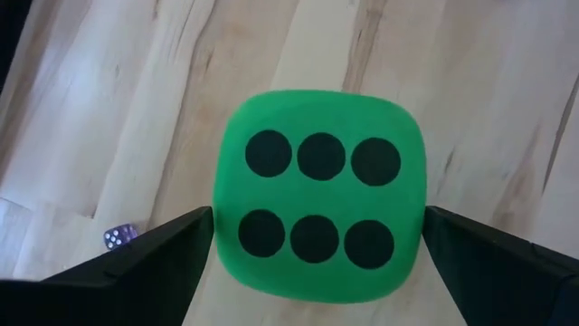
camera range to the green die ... 10.2 centimetres
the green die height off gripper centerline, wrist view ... 1.1 centimetres up
